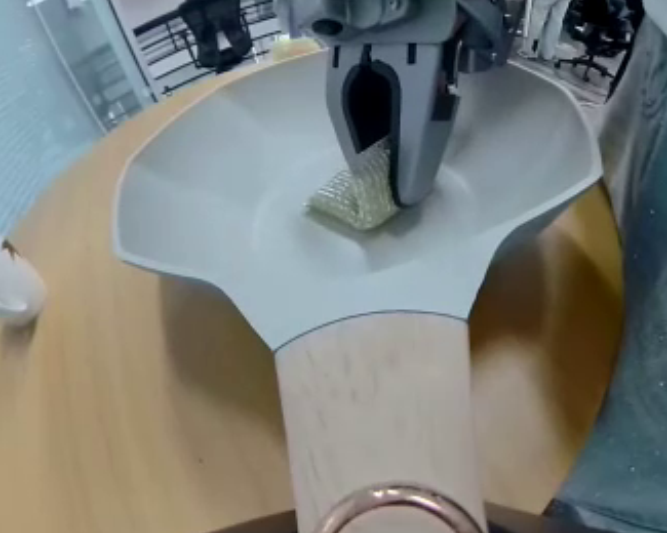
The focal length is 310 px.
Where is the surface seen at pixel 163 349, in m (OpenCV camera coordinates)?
(-0.127, 0.055, 0.215)

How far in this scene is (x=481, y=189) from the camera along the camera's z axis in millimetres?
230

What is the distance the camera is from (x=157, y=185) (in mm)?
234

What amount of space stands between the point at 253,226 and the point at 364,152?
111mm

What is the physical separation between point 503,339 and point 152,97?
383.0cm

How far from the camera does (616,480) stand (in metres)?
0.10

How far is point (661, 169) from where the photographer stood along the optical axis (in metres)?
0.11

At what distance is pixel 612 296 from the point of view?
0.16 meters

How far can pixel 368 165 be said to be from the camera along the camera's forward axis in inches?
7.96

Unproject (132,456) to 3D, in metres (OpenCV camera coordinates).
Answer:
(-0.140, 0.115, 0.168)

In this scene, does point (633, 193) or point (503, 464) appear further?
point (633, 193)

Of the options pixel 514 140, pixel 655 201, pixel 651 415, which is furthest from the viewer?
pixel 514 140

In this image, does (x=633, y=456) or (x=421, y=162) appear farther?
(x=421, y=162)

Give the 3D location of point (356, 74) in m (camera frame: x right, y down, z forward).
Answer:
(0.011, -0.130, 0.203)

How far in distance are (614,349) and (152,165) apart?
0.35 metres

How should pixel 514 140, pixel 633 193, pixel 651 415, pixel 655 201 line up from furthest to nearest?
pixel 514 140
pixel 633 193
pixel 655 201
pixel 651 415

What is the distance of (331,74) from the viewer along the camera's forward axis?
221 millimetres

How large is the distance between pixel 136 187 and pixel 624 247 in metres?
0.35

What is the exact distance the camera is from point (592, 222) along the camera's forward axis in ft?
0.67

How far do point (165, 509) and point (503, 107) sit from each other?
0.36 m

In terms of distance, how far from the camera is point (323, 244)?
234 millimetres

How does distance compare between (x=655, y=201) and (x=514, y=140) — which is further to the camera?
(x=514, y=140)

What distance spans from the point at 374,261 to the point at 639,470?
211 millimetres
